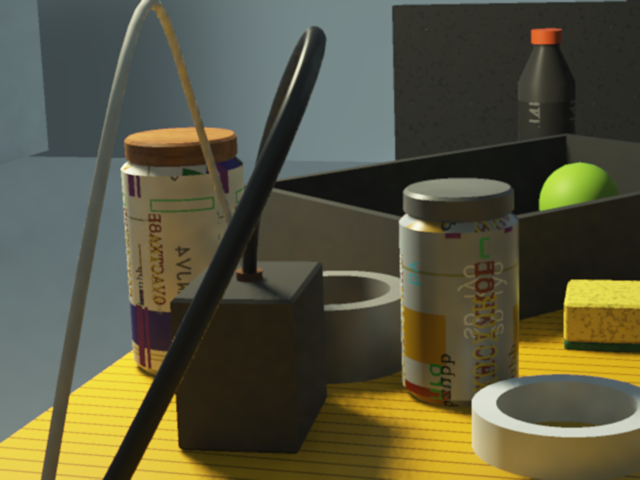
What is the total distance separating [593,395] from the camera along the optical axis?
2.588ft

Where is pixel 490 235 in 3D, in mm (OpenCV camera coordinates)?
(98, -3, 803)

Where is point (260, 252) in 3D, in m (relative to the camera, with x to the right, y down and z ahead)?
(-0.049, 0.010, 1.150)

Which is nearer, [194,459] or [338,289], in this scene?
[194,459]

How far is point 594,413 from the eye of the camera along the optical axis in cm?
79.1

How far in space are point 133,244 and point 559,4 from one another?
2.877 ft

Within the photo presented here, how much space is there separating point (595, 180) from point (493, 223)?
16.15 inches

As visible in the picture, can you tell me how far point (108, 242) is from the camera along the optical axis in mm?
4527

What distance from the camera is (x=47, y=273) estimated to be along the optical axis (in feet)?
13.57

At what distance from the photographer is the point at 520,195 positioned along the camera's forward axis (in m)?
1.34

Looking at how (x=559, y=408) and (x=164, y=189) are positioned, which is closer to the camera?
(x=559, y=408)

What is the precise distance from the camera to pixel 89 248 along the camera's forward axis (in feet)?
1.50

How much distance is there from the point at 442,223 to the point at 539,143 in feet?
1.84

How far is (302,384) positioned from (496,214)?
15.1cm

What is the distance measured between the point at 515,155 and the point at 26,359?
86.20 inches

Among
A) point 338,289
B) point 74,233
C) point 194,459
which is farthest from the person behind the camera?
point 74,233

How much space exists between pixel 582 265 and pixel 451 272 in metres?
0.26

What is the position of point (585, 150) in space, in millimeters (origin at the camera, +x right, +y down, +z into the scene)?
(256, -86, 1344)

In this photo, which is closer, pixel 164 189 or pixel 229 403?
pixel 229 403

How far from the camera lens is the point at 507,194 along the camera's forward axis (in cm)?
81.2

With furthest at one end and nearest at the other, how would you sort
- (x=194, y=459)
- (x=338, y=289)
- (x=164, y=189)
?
(x=338, y=289)
(x=164, y=189)
(x=194, y=459)

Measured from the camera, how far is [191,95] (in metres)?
0.76

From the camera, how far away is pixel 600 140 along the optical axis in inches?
52.21
